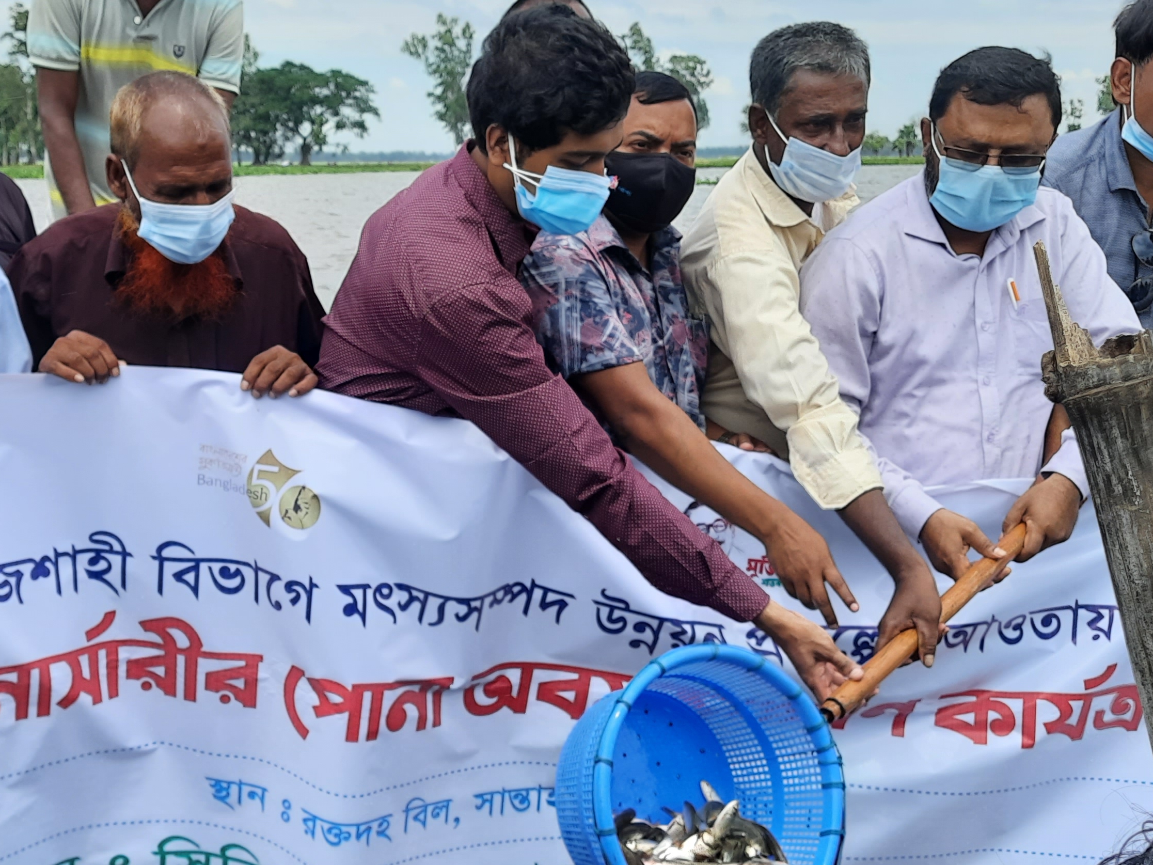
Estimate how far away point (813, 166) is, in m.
2.164
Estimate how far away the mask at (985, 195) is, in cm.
205.4
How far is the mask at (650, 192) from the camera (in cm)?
222.0
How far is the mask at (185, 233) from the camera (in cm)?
208.0
